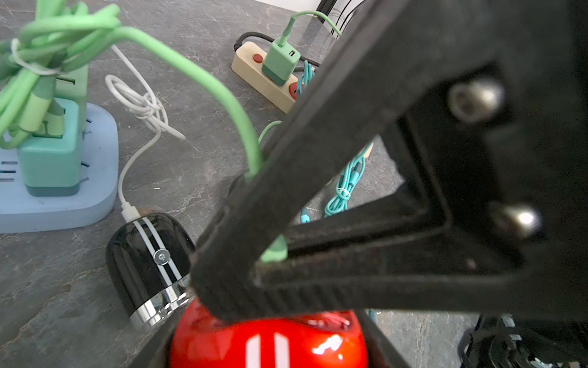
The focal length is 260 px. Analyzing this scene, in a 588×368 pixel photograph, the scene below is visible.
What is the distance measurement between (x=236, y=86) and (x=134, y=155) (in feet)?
0.636

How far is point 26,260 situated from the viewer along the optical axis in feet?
0.509

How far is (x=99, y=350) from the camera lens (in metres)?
0.155

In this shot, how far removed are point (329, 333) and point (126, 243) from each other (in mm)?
160

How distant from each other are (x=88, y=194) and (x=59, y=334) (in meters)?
0.081

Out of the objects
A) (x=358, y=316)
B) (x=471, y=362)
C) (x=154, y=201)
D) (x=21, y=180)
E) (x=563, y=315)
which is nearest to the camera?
(x=563, y=315)

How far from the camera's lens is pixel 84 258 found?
0.173m

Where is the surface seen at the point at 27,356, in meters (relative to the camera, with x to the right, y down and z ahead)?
(-0.151, 0.091, 0.137)

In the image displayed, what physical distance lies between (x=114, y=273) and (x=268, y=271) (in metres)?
0.157

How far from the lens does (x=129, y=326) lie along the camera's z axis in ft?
0.555

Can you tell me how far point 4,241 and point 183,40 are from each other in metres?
0.320

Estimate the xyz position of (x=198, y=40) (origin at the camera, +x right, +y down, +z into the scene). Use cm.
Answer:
(-15.1, -21.1, 38.5)

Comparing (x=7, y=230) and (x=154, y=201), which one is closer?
(x=7, y=230)

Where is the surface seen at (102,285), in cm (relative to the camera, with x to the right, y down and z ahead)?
(-13.4, 6.6, 17.2)

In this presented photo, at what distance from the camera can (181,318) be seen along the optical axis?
2.88 inches

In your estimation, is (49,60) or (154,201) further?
(154,201)

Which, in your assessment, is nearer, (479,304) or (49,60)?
(479,304)

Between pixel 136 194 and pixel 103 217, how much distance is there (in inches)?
1.24

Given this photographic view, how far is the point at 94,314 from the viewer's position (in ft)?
0.530

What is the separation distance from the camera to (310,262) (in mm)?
62

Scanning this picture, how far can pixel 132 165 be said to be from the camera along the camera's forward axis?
0.226 meters

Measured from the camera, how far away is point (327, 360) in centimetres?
6.3

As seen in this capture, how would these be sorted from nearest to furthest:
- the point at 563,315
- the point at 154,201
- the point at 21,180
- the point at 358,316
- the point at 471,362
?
the point at 563,315, the point at 358,316, the point at 21,180, the point at 154,201, the point at 471,362
